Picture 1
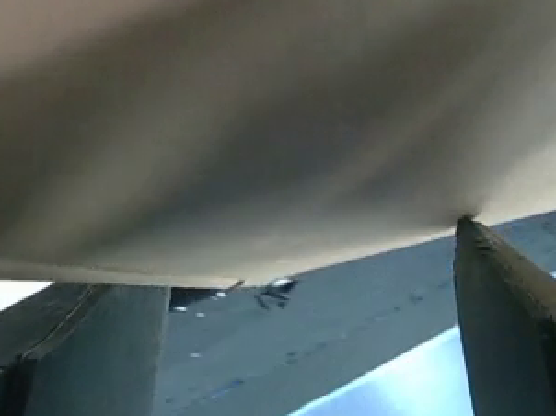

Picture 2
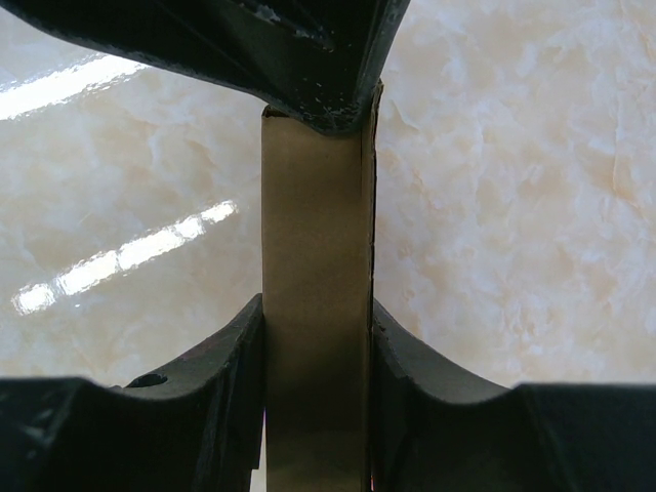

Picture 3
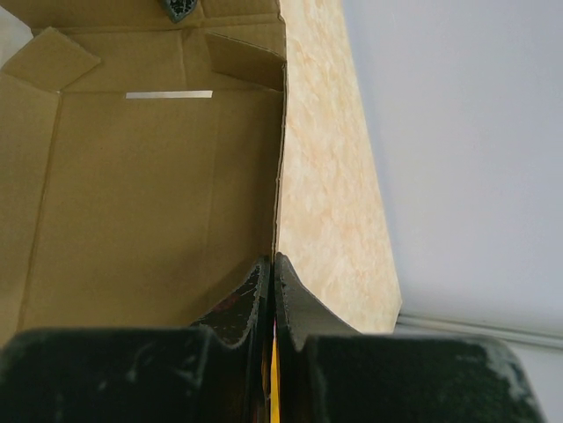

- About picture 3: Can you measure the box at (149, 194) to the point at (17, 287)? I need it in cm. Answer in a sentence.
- The real-world distance between the box at (149, 194) and the point at (17, 287) is approximately 8.2 cm.
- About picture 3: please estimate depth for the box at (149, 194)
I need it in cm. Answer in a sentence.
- The box at (149, 194) sits 17.6 cm from the camera.
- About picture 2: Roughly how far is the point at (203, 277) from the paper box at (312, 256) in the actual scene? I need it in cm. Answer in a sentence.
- The distance of the point at (203, 277) from the paper box at (312, 256) is about 14.2 cm.
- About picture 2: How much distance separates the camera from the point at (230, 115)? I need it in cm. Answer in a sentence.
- Seen from the camera, the point at (230, 115) lies at a depth of 24.0 cm.
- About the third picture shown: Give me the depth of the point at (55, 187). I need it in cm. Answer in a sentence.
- The photo places the point at (55, 187) at a depth of 18.5 cm.
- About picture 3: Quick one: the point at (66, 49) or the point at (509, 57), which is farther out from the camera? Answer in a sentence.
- Of the point at (509, 57) and the point at (66, 49), the more distant from the viewpoint is the point at (509, 57).
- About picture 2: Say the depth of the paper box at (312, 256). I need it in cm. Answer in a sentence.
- The paper box at (312, 256) has a depth from the camera of 11.8 cm.
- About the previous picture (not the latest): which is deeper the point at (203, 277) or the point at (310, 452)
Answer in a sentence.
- Between the point at (203, 277) and the point at (310, 452), the one lying at greater depth is the point at (203, 277).
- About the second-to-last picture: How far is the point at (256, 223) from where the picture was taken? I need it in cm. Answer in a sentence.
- The range from the camera to the point at (256, 223) is 24.7 cm.
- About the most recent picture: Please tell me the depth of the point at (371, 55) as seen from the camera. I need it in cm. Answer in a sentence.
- The point at (371, 55) has a depth from the camera of 55.7 cm.
